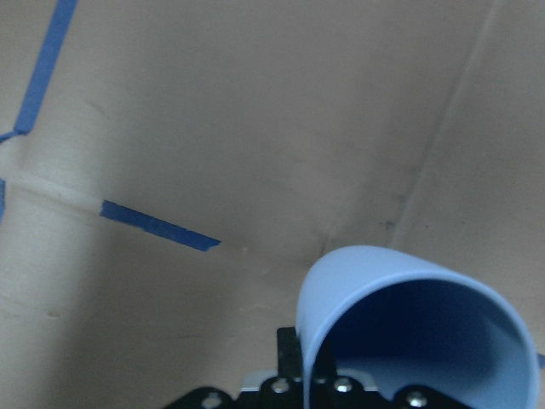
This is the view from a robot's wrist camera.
Taking depth into account, what's the distance between the spot at pixel column 340, row 48 and the spot at pixel column 523, row 275 in centimeters? Roughly is fine. 20
which is nearer, the spot at pixel column 300, row 258 or the spot at pixel column 280, row 349 spot at pixel column 280, row 349
distance from camera to the spot at pixel column 340, row 48 in centimeters? Roughly is fine. 24
the depth at the spot at pixel column 318, row 204 in centimeters? Roughly is fine. 26
What is the distance between the camera and the spot at pixel column 523, row 275 in centimeters? Roughly is fine. 28
distance from camera to the spot at pixel column 307, row 169 in centimeters? Roughly is fine. 25
